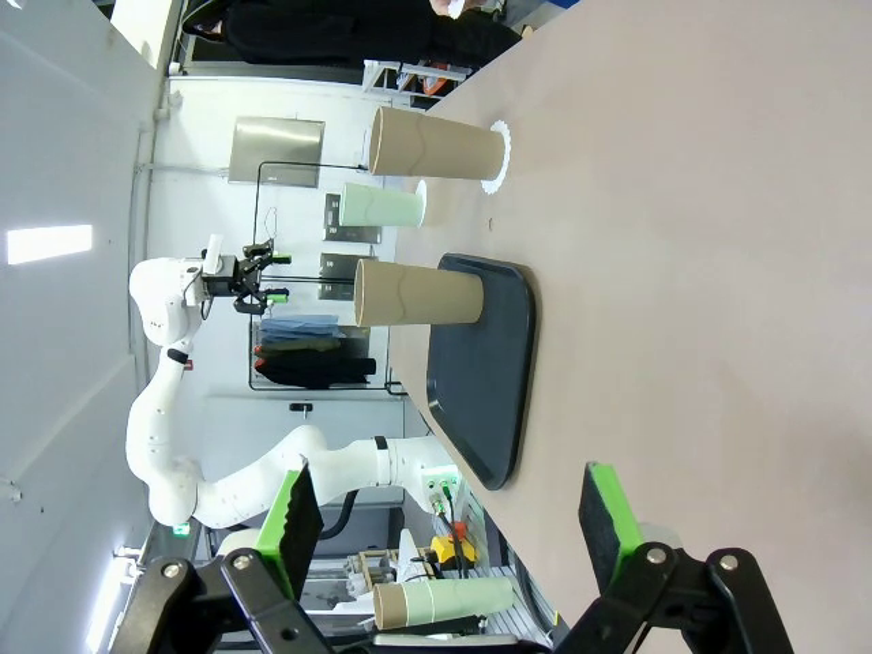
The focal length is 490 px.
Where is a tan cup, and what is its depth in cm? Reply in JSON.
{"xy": [395, 293], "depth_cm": 58.8}
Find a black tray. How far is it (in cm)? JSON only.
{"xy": [480, 361], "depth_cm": 63.1}
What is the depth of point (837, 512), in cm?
17.6
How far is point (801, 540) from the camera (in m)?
0.19
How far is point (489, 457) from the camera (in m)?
0.59
